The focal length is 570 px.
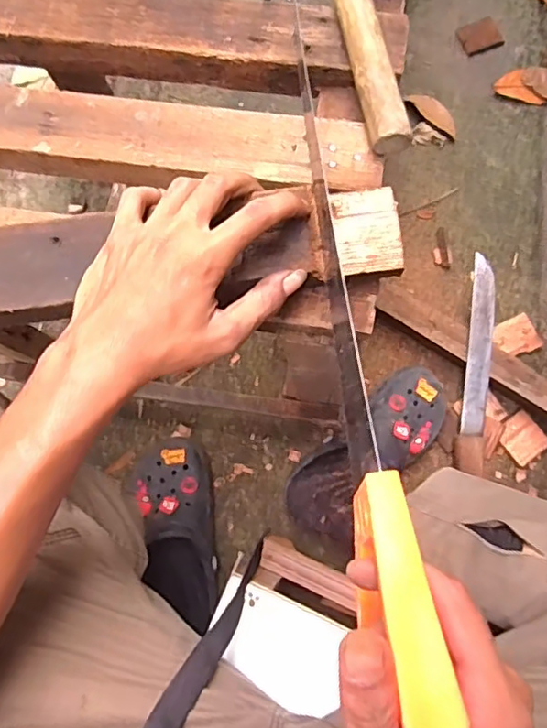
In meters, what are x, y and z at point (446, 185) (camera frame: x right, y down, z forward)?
(0.272, -0.281, 0.875)

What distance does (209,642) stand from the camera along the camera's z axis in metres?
0.476

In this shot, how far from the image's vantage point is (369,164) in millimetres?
409

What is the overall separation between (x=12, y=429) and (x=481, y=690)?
256 mm

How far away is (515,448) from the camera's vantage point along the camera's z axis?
77.0cm

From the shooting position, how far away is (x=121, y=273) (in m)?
0.331

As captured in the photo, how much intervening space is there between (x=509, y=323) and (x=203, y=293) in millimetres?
619

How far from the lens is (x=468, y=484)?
2.061 ft

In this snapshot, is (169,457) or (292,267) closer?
(292,267)

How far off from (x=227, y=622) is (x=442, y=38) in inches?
37.12

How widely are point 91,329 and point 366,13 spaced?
31.1cm

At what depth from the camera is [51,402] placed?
1.038 ft

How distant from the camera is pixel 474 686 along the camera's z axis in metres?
0.220

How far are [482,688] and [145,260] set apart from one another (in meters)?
0.256

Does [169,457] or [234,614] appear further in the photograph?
[169,457]

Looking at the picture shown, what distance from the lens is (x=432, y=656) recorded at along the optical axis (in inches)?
8.55

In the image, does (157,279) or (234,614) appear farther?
(234,614)

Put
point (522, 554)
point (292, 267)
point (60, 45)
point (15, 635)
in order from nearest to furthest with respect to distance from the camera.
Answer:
point (292, 267) → point (15, 635) → point (60, 45) → point (522, 554)

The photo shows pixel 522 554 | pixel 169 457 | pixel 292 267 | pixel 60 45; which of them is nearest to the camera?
pixel 292 267

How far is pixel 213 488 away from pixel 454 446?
12.88 inches

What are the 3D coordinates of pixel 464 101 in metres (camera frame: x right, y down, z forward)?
(0.314, -0.433, 0.905)

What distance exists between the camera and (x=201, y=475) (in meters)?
0.755

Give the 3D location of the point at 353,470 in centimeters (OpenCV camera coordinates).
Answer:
(9.4, 12.2, 68.3)
